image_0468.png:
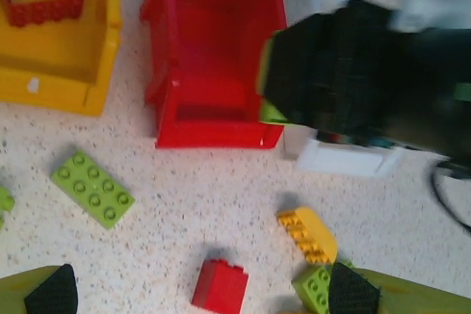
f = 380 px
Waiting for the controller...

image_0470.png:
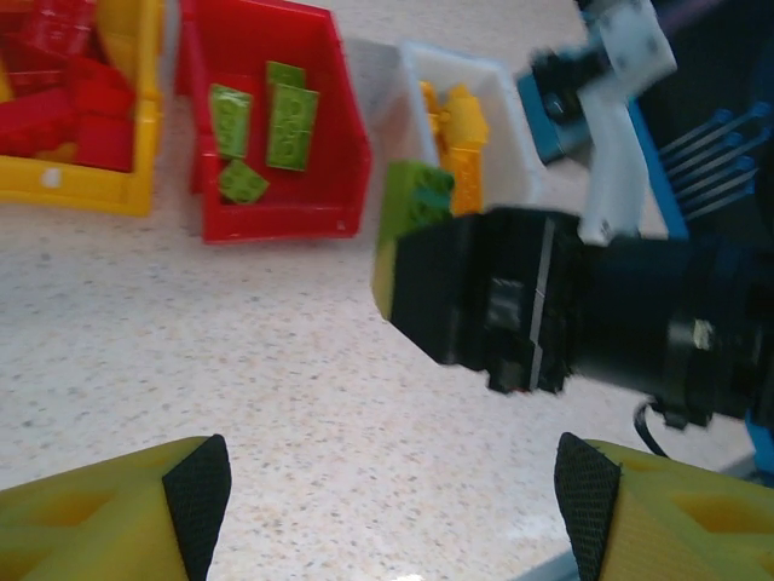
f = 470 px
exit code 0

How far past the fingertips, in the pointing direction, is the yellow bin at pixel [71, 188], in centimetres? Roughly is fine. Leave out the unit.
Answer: 22
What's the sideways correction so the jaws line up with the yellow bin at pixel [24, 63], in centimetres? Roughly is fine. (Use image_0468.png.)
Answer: left by 16
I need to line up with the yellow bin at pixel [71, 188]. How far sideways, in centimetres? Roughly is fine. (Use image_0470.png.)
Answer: left by 20
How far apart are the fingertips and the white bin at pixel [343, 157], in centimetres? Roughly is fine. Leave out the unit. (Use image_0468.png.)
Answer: 32
